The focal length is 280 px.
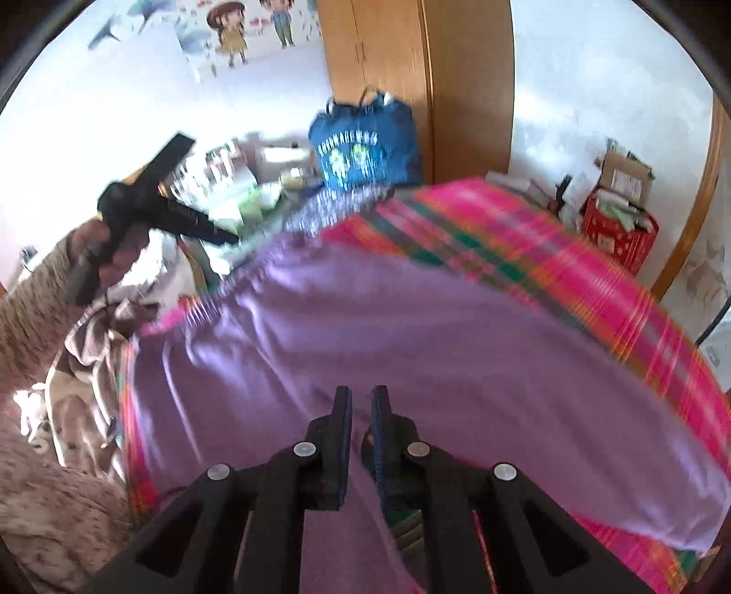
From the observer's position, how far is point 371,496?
179mm

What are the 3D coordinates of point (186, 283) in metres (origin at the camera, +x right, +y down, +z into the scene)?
(-0.692, -0.145, 0.937)

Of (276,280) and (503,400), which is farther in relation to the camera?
(276,280)

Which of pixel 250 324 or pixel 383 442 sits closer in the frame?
pixel 383 442

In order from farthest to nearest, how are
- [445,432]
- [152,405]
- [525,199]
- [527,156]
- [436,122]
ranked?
1. [527,156]
2. [436,122]
3. [525,199]
4. [152,405]
5. [445,432]

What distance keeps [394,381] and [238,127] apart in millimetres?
1629

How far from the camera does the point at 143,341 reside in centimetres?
30.0

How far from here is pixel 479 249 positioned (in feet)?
1.155

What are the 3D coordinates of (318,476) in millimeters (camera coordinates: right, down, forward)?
(-13, 45, 72)

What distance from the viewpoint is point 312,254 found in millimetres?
356

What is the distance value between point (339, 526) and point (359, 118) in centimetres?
81.4

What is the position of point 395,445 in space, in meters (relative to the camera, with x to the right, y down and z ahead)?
(0.011, 0.041, 0.084)

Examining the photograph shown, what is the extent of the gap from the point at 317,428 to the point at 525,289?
1.000ft

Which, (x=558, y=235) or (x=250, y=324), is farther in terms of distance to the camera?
(x=558, y=235)

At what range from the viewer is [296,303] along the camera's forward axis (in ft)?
1.003

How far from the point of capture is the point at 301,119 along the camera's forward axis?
4.323ft

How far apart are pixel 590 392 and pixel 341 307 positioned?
273 mm

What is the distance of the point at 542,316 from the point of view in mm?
267

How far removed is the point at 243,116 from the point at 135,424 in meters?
1.591

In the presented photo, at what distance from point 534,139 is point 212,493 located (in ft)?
5.127

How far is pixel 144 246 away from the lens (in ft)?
0.746

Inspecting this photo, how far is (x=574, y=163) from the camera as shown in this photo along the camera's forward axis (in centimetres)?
83.9

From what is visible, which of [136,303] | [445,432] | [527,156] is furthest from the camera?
[527,156]
